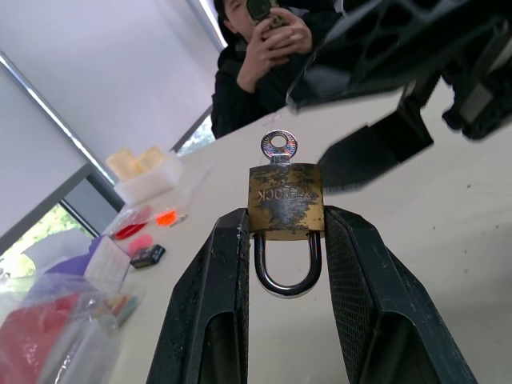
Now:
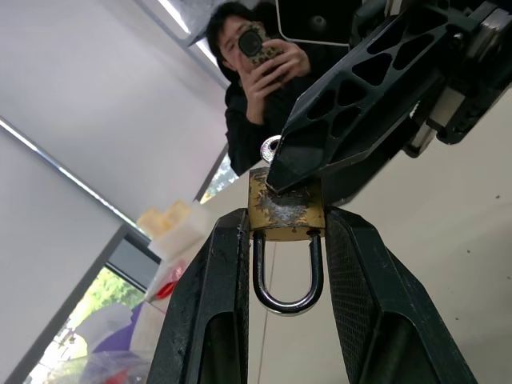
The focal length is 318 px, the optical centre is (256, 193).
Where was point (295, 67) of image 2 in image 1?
[297, 43]
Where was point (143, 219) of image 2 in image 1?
[114, 158]
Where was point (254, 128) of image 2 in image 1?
[244, 95]
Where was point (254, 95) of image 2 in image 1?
[250, 62]
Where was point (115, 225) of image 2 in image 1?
[79, 162]
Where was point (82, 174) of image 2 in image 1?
[52, 102]
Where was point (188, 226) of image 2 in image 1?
[160, 175]
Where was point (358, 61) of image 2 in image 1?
out of view
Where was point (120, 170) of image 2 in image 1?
[94, 107]
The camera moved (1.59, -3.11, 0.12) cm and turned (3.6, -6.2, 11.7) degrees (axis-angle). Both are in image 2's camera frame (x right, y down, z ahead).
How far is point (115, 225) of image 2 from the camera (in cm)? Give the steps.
Match in image 1: (79, 162)
Lens distortion: small
With the camera's turn undone = (79, 162) rotated by (-3.6, 6.2, -11.7) degrees = (121, 214)
Parallax in y = 214 - 225 = -11 px
Pixels from centre = 214 - 193 = 21 px
Depth = (focal length * move down - pixels from centre * move ahead) / parallax = (318 * (-3.11) - 21 * 0.12) / (-11) = (-988.98 - 2.52) / (-11) = -991.5 / (-11) = 90.1 cm
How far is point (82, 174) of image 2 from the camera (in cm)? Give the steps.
Match in image 1: (52, 102)
Lens distortion: small
With the camera's turn undone = (52, 102) rotated by (-3.6, 6.2, -11.7) degrees = (88, 165)
Parallax in y = 165 - 174 = -9 px, too small to triangulate
Depth: about 90.8 cm
